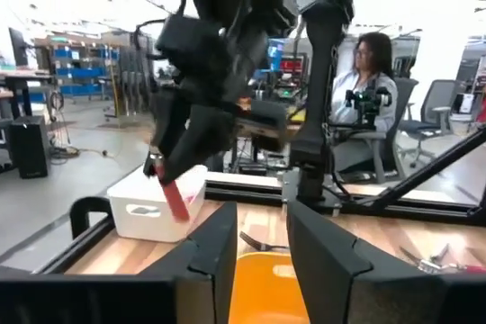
### Along the horizontal axis, is the white bin near x=145, y=221 to the left of the gripper? (yes/no)
Yes.

### Taking the orange bin near x=267, y=297 as the fixed target, in which direction, right or left, must the white bin near x=145, y=221 travel within the frame?
right

### To get the orange bin near x=267, y=297 onto the white bin near x=145, y=221, is the required image direction down or up?
up

